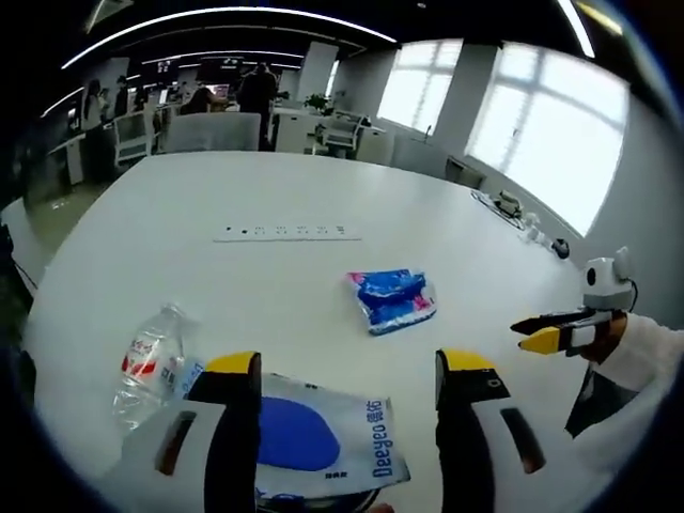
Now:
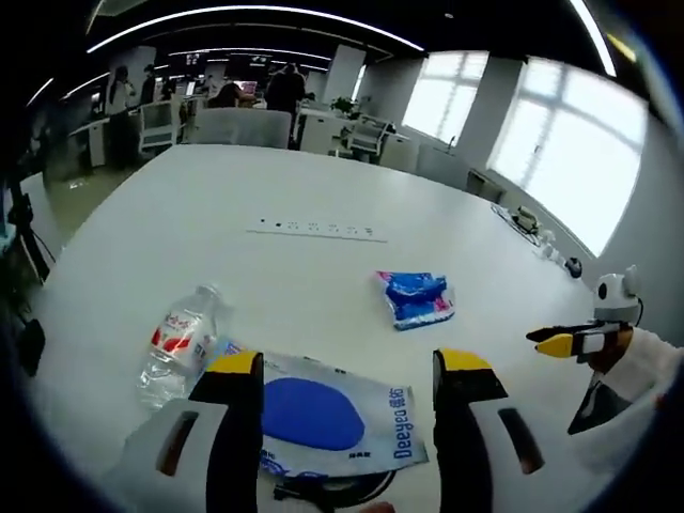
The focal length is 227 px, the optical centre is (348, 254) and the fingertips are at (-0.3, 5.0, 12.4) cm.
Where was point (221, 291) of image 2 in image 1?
[184, 310]
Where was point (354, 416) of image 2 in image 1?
[328, 434]
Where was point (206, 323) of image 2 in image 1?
[172, 344]
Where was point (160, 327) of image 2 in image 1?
[128, 352]
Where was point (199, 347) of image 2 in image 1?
[166, 371]
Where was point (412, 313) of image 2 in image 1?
[388, 316]
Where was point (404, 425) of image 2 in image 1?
[383, 442]
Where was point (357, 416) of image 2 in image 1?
[331, 434]
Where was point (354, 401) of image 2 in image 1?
[327, 418]
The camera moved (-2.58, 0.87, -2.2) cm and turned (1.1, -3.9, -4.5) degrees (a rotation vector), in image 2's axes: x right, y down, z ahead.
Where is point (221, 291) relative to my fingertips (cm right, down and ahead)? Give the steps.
In image 1: (184, 310)
Lens distortion: too large to triangulate
Depth ≈ 26.9 cm
Right of the camera ≈ -17.2 cm
Down from the camera ≈ 5.1 cm
Offset = (right, down, depth) − fingertips = (-17.2, 5.1, 26.9) − (-0.3, 5.0, 12.4) = (-16.9, 0.1, 14.5) cm
Between the fingers? no
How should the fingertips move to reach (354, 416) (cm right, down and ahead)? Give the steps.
In image 1: (328, 434)
Lens distortion: too large to triangulate
Depth ≈ 17.4 cm
Right of the camera ≈ 0.5 cm
Down from the camera ≈ 15.4 cm
Offset = (right, down, depth) − fingertips = (0.5, 15.4, 17.4) − (-0.3, 5.0, 12.4) = (0.8, 10.4, 5.0) cm
Between the fingers? no
